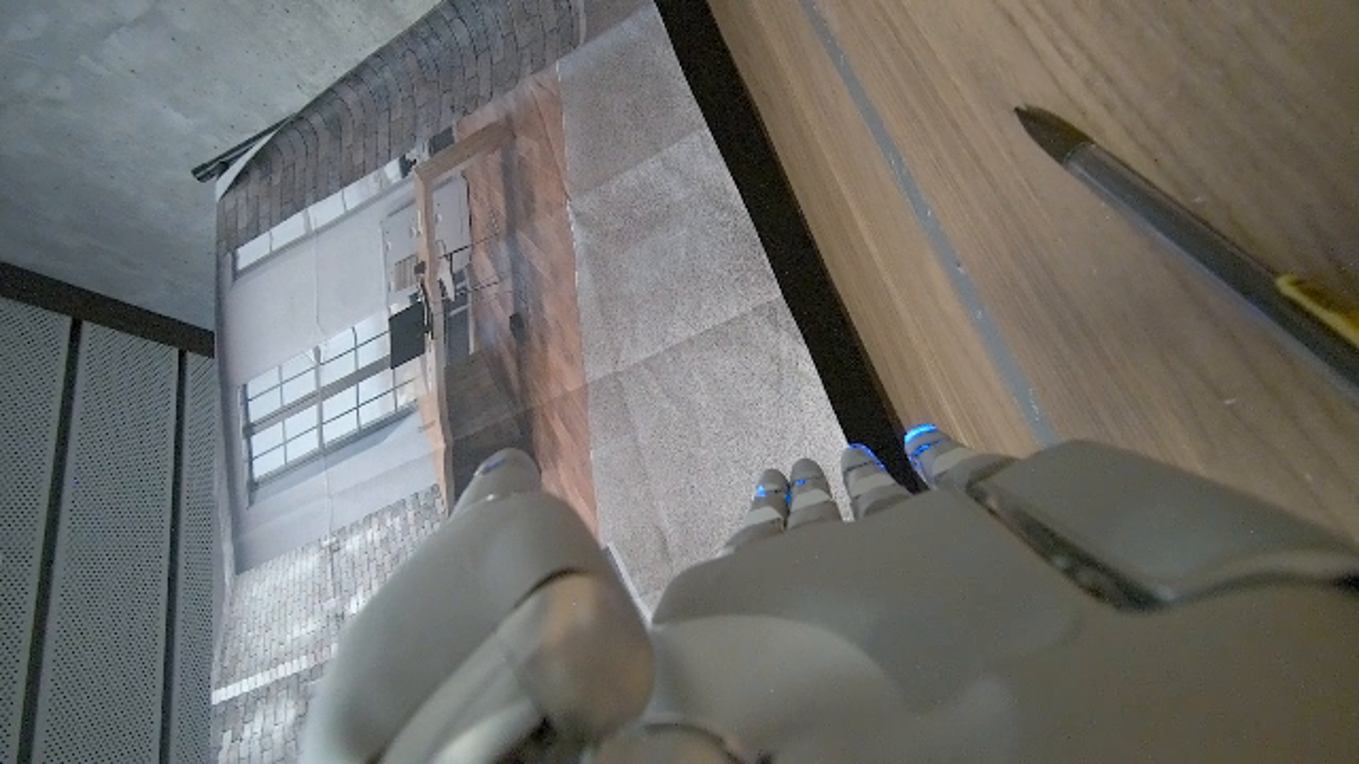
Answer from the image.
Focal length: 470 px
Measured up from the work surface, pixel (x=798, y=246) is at 1.8 centimeters.
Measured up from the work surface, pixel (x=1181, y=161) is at 0.0 centimeters.
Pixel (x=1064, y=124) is 0.0 centimeters above the work surface.
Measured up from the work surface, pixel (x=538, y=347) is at 34.0 centimeters.
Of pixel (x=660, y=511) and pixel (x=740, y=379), pixel (x=740, y=379) is lower.
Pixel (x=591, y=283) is 25.7 centimeters above the work surface.
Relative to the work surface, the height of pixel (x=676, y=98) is 9.0 centimeters.
